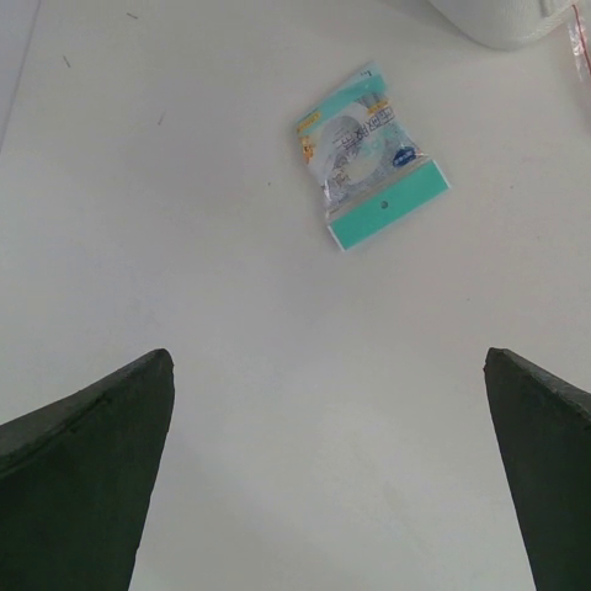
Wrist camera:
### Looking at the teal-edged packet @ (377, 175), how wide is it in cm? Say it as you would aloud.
six centimetres

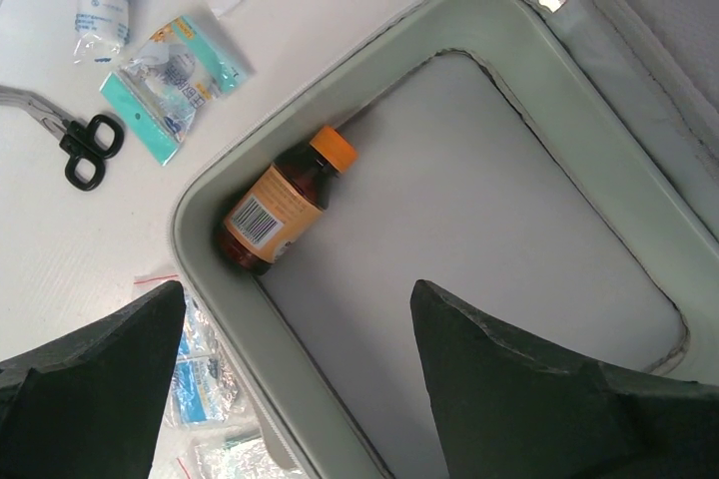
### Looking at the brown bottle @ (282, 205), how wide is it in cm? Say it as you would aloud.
four centimetres

